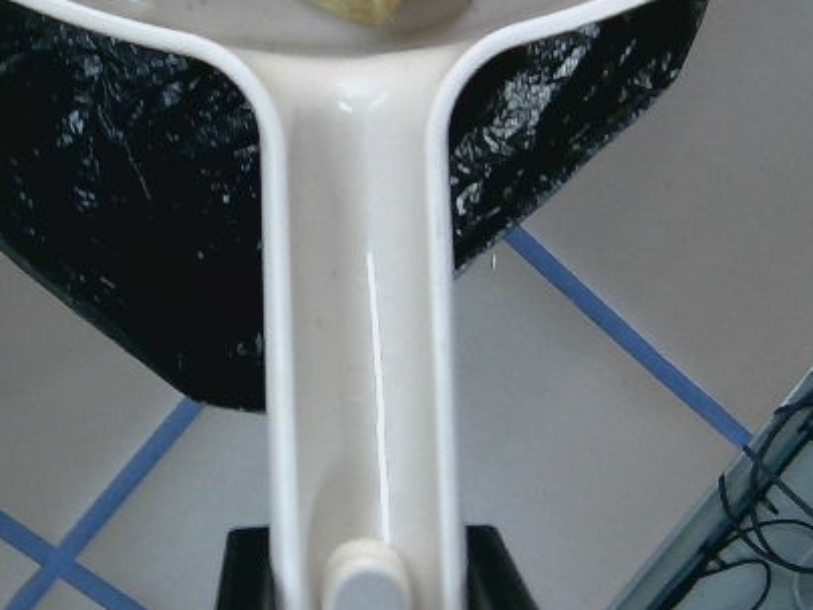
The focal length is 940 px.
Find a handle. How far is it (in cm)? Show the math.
Location: (365, 528)
Edge pixels: (267, 394), (450, 390)
Apparent span = sqrt((450 - 267)^2 + (394 - 390)^2) = 183 px
Physical span ≈ 2.9 cm
Distance = focal length * physical span / apparent span = 940 * 2.9 / 183 = 14.9 cm
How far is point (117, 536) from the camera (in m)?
0.419
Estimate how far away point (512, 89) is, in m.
0.270
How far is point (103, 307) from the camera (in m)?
0.271
